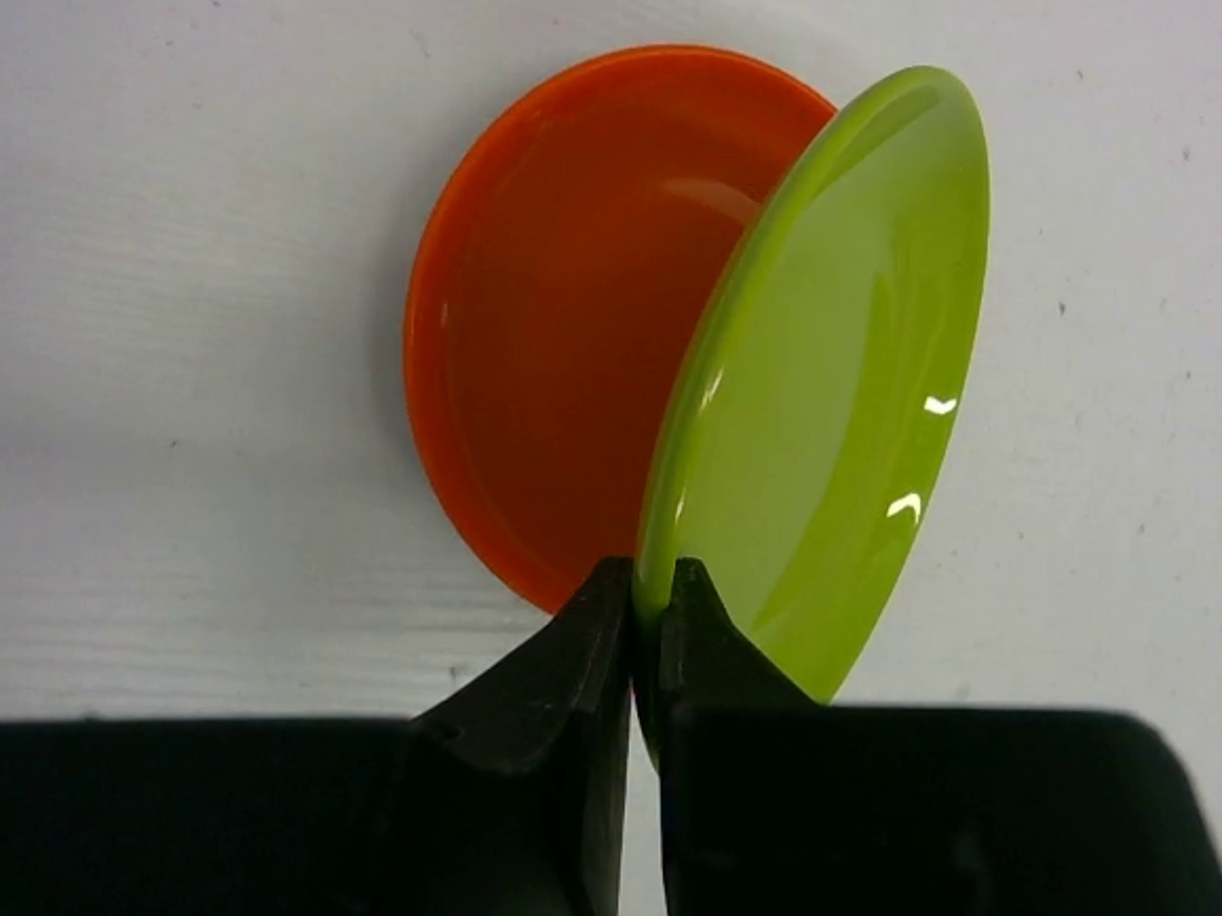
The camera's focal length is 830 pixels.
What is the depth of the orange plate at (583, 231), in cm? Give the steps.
Actual size ≈ 12.5 cm
Opposite edges: (463, 534), (685, 46)
Size in the image = √((685 − 463)² + (534 − 46)²) = 536 px
Distance = focal length × actual size ÷ size in the image = 830 × 12.5 ÷ 536 = 19.4 cm
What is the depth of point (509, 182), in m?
0.186
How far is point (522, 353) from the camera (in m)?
0.202
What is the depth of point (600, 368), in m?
0.212
